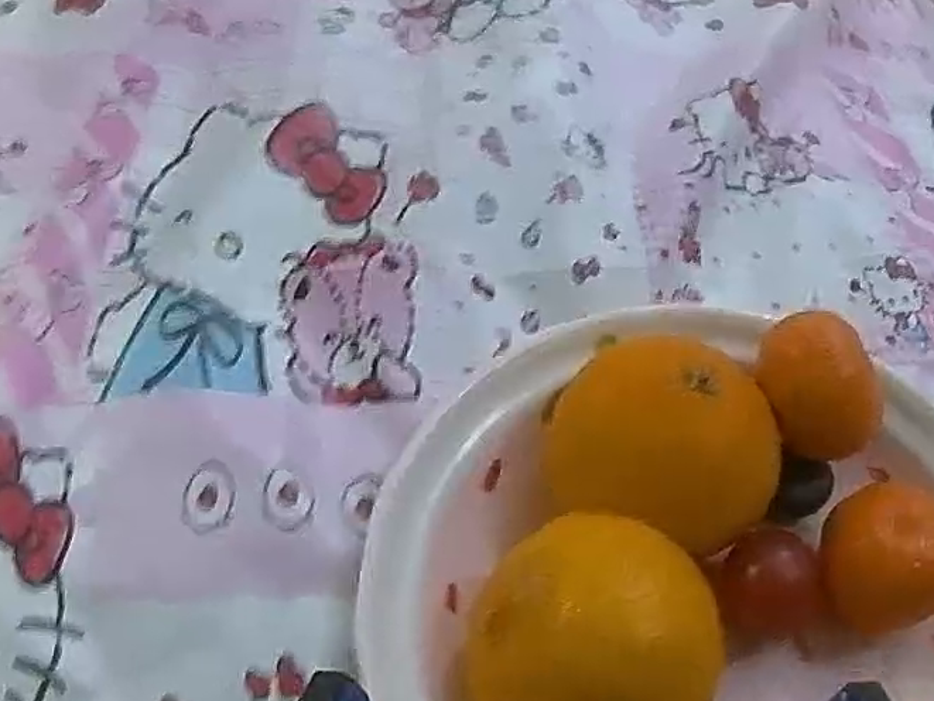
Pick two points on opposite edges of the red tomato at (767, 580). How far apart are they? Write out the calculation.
True size ~ 3.2 cm
Endpoints: (750, 533), (789, 640)
Apparent size = sqrt((789 - 750)**2 + (640 - 533)**2) = 114 px
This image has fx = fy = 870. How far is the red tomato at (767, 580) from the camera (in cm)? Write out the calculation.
Depth = focal length * true size / apparent size = 870 * 3.2 / 114 = 24.4 cm
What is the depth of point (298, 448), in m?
0.233
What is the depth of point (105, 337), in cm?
23.1
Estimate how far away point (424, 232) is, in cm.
27.4
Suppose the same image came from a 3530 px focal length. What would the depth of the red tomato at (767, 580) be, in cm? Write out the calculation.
Depth = focal length * true size / apparent size = 3530 * 3.2 / 114 = 99.1 cm
